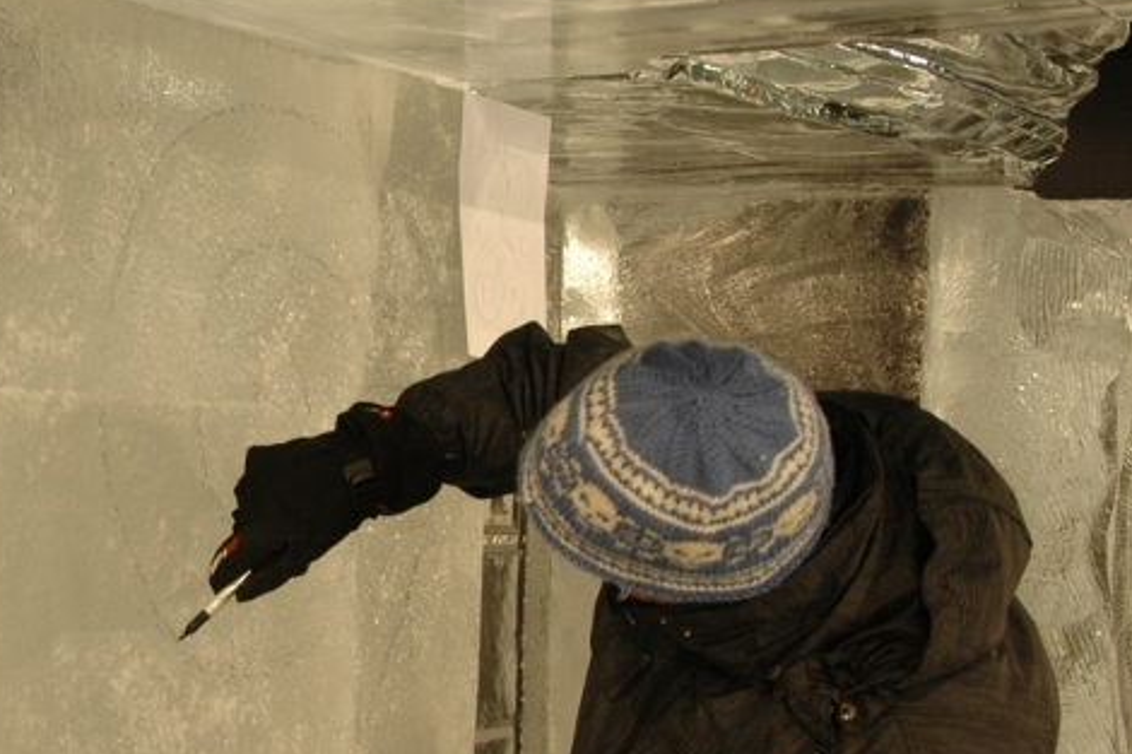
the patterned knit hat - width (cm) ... 21
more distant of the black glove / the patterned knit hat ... black glove
